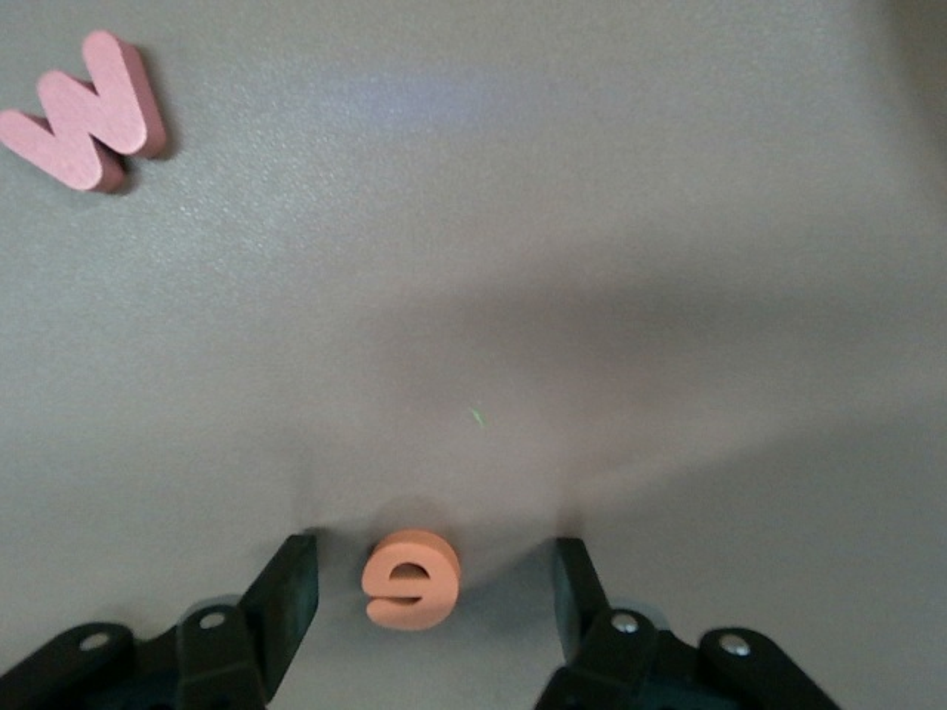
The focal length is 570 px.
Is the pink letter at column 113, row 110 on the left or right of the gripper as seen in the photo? Left, judging by the image.
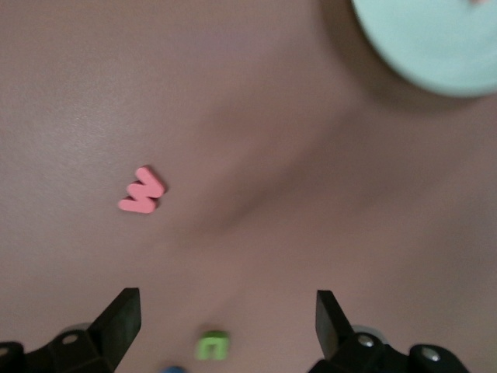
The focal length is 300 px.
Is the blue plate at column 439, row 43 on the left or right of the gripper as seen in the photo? Right, judging by the image.
